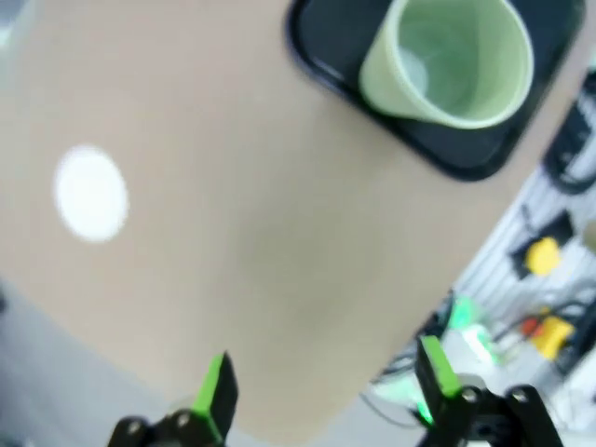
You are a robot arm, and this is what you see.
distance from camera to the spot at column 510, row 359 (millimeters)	488
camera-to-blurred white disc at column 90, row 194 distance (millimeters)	328
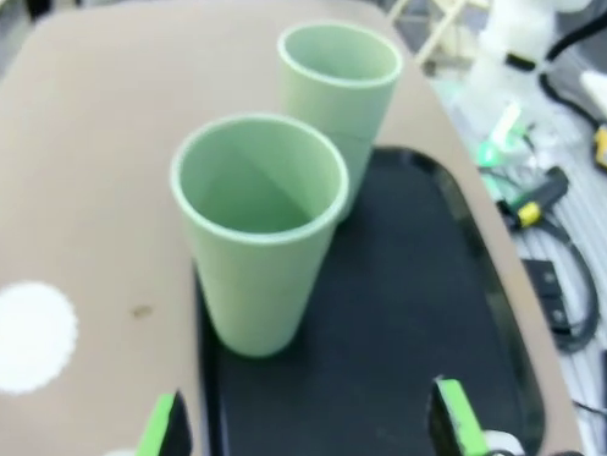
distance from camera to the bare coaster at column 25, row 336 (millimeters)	302
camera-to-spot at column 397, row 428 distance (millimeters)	298
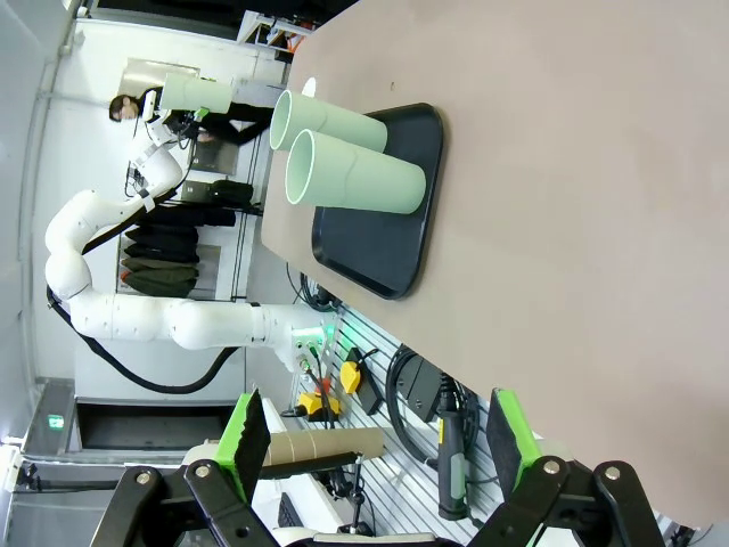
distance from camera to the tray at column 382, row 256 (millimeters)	590
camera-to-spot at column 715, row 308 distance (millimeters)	214
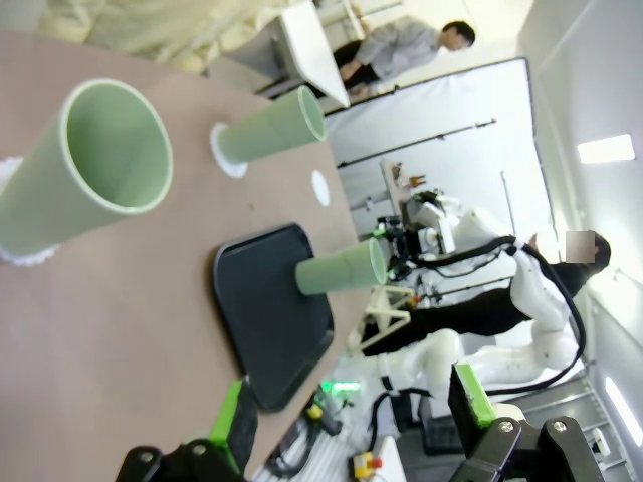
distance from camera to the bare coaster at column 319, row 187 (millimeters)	960
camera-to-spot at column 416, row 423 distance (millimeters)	2824
